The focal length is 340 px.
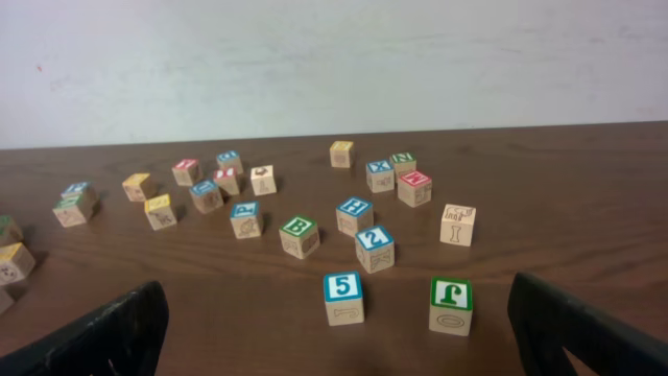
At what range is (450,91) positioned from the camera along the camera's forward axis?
0.559 m

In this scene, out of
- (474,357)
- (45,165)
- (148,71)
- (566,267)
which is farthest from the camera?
(45,165)

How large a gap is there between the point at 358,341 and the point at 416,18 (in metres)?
0.460

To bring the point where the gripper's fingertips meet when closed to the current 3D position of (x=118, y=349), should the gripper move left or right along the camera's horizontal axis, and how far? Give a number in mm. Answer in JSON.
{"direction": "left", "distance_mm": 45}

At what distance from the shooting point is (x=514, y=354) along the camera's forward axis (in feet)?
0.796

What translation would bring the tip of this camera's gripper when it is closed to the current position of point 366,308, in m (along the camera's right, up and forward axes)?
(0.031, -0.071, 0.196)

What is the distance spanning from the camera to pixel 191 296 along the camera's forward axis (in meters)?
0.327

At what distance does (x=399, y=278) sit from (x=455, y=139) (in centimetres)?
32.4

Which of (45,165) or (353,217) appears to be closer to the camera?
(353,217)

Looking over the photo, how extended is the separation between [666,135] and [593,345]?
0.618 m

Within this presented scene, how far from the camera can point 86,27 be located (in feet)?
1.933

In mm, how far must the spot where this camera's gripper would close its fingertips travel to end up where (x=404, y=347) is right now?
194

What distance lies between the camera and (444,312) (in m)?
0.254

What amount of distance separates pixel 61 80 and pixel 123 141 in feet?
0.500

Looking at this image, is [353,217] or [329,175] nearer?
[353,217]

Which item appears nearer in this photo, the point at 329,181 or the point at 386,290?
the point at 386,290

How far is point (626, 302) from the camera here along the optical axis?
0.877ft

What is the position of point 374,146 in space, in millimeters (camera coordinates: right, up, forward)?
(72, 64, 563)

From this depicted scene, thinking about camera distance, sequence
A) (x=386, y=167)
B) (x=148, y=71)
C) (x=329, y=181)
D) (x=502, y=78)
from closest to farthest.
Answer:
1. (x=386, y=167)
2. (x=329, y=181)
3. (x=502, y=78)
4. (x=148, y=71)

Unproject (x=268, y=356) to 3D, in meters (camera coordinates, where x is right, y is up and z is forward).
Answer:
(-0.048, -0.134, 0.263)

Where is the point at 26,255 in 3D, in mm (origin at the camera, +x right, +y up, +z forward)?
(-344, -79, 380)

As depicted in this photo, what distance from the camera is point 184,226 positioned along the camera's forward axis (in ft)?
1.408

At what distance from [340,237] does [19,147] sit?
32.30 inches

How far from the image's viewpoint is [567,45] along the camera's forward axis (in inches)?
19.69

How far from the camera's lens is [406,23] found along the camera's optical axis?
1.690ft

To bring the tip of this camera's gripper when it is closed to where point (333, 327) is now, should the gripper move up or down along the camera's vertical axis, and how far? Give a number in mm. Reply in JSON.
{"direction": "down", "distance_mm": 82}

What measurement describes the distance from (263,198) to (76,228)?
0.841ft
